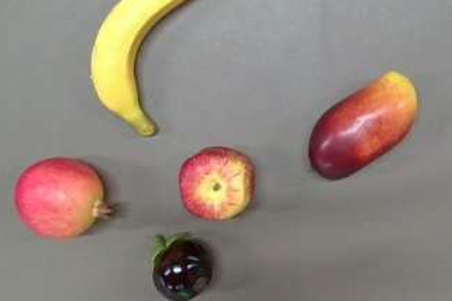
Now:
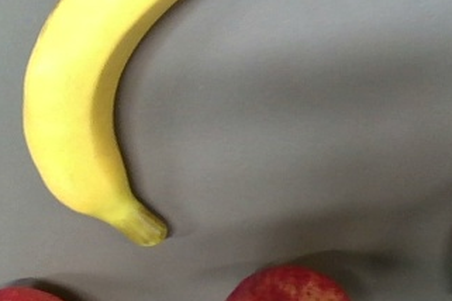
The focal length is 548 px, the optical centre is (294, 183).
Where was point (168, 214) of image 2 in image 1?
[157, 121]
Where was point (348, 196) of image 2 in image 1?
[254, 114]
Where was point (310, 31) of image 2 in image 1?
[239, 28]
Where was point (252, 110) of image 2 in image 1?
[207, 66]
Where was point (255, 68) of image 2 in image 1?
[211, 44]
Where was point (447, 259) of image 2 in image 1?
[305, 152]
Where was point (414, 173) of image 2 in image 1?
[288, 103]
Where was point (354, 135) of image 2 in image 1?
[258, 82]
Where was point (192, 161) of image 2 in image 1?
[173, 91]
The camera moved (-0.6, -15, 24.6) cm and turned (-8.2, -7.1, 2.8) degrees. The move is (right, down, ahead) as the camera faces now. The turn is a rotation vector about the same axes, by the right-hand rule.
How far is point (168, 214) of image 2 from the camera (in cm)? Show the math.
Match in image 1: (157, 121)
Lens distortion: small
Corrected for the turn = (157, 121) rotated by (8.2, 7.1, -2.8) degrees = (220, 47)
Parallax in y = 47 - 214 = -167 px
Pixels from centre = 47 - 183 = -136 px
Depth = (focal length * move down - pixels from centre * move ahead) / parallax = (548 * (-15) - (-136) * 24.6) / (-167) = (-8220 - (-3345.6)) / (-167) = -4874.4 / (-167) = 29.2 cm
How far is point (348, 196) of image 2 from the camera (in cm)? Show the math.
Match in image 1: (254, 114)
Lens distortion: small
Corrected for the turn = (254, 114) rotated by (8.2, 7.1, -2.8) degrees = (317, 33)
Parallax in y = 33 - 196 = -163 px
Pixels from centre = 33 - 183 = -150 px
Depth = (focal length * move down - pixels from centre * move ahead) / parallax = (548 * (-15) - (-150) * 24.6) / (-163) = (-8220 - (-3690)) / (-163) = -4530 / (-163) = 27.8 cm
